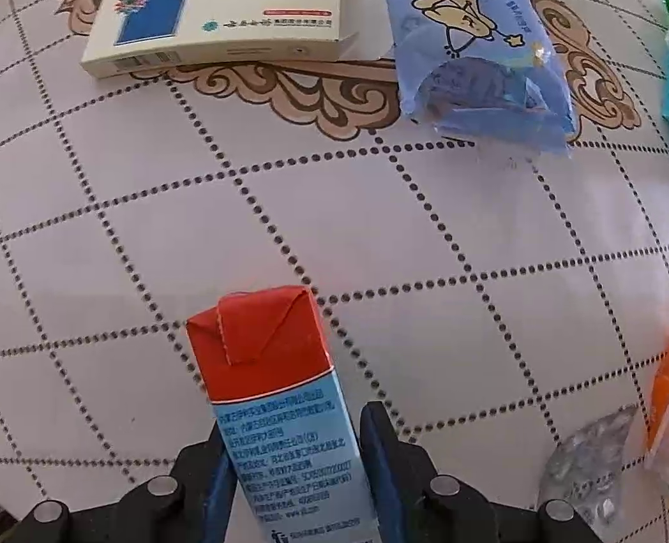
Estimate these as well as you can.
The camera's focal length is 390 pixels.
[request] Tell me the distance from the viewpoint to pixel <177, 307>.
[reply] 14.1 cm
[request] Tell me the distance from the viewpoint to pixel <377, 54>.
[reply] 15.6 cm
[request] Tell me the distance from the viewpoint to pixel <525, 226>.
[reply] 15.1 cm
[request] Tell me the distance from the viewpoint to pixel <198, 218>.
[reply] 14.5 cm
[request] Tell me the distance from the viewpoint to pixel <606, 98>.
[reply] 16.2 cm
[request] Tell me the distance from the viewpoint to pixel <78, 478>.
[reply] 13.1 cm
